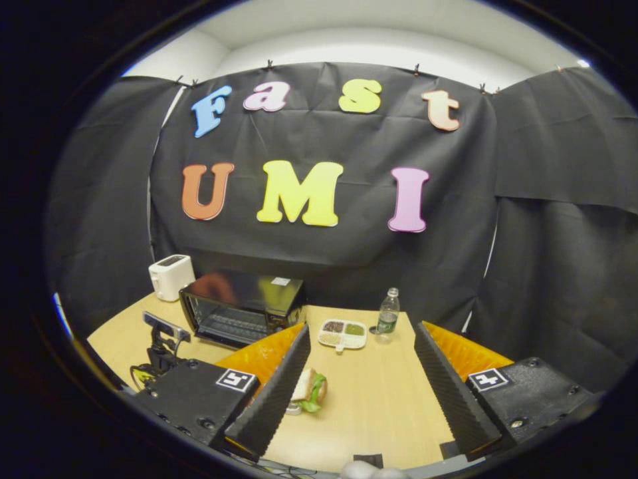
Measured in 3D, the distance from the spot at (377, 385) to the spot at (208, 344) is 531 millimetres.
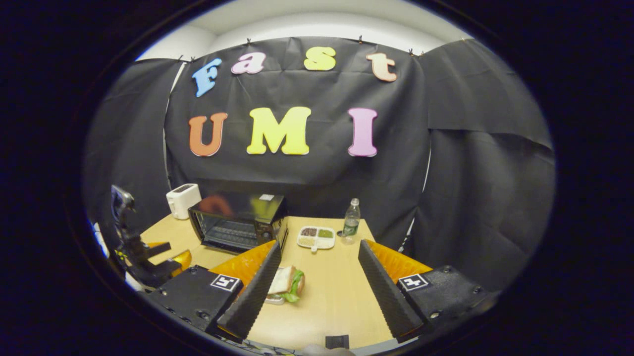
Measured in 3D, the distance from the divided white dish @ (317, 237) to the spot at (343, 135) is 575 millimetres.
